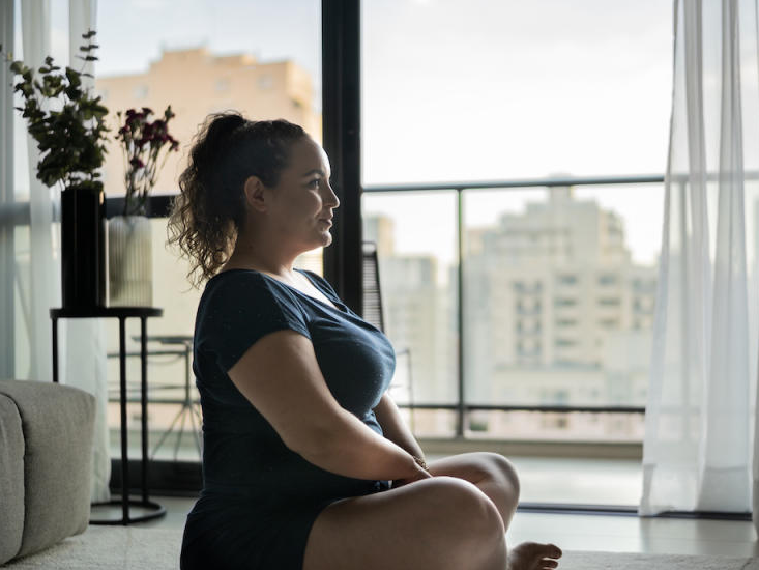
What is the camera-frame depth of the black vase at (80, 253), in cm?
259.0
